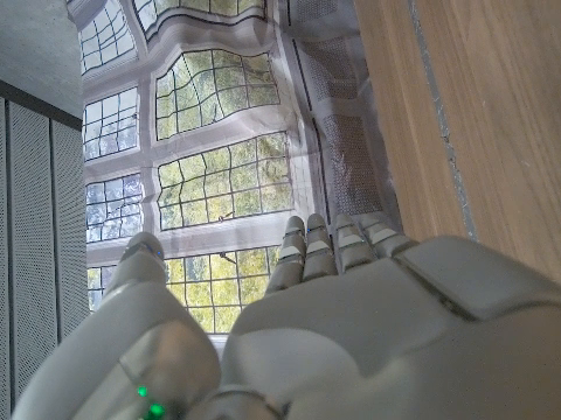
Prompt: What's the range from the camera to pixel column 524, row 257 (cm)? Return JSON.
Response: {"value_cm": 22.2}

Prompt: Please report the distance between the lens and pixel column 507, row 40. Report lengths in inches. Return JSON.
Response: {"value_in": 7.9}

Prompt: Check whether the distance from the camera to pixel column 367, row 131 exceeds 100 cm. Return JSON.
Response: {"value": false}

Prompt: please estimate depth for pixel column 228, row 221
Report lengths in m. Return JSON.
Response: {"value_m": 0.577}

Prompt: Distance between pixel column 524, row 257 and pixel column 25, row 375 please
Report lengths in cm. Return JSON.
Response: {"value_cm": 163.9}

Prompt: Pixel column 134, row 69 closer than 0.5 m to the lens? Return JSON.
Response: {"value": false}

